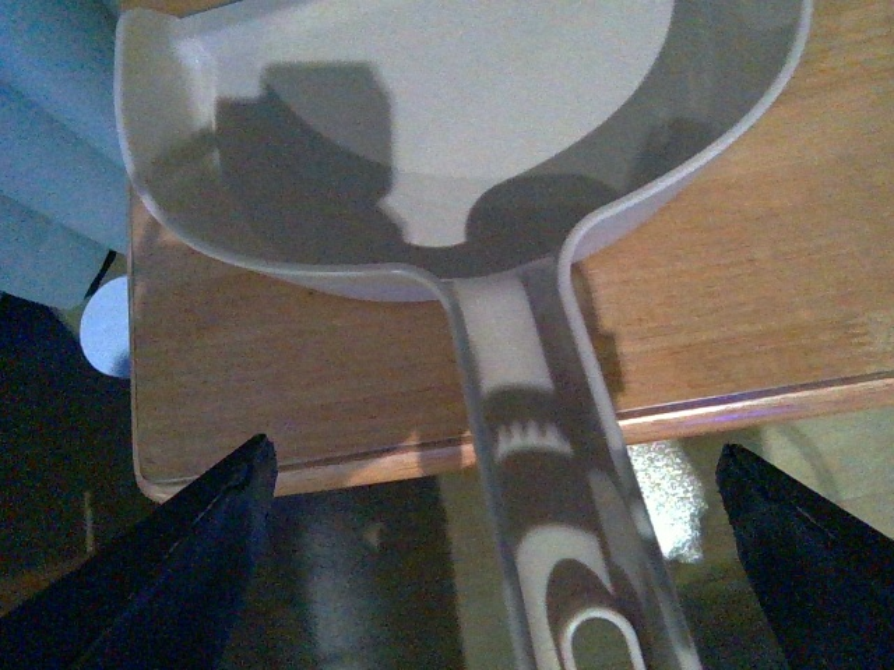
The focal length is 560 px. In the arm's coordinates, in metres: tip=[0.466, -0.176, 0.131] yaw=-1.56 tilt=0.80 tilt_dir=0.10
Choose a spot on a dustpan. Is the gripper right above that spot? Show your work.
Dustpan: at (419, 124)
Spot straight below the gripper: (494, 465)
Offset right in the picture ~ -0.029 m
Offset up in the picture ~ 0.134 m
Picture right, in the arm's axes = (cos(yaw), sin(yaw)) = (cos(-1.56), sin(-1.56)) = (0.011, -1.000)
Picture up, in the arm's axes = (-sin(yaw), cos(yaw)) = (1.000, 0.011)
Move = offset right * picture right + offset up * picture up = -0.029 * (0.011, -1.000) + 0.134 * (1.000, 0.011) = (0.134, 0.030) m
New position = tip + move = (0.466, -0.176) + (0.134, 0.030) = (0.600, -0.146) m
Distance to move = sqrt(0.134**2 + 0.030**2) = 0.137 m
Lined up (within 0.02 m)? 0.137 >= 0.02, so no
